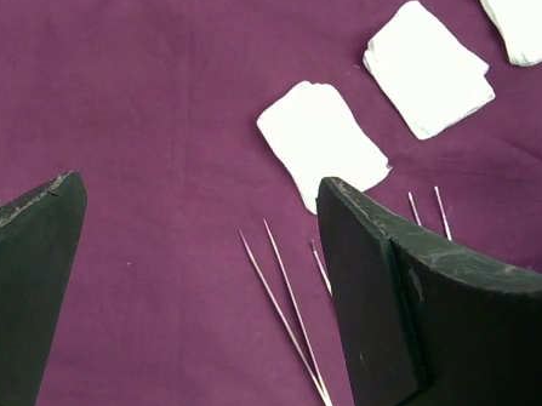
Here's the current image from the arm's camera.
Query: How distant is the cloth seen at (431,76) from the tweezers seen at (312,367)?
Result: about 18.4 cm
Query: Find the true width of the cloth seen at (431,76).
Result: about 5.6 cm
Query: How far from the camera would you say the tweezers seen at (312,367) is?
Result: about 26.8 cm
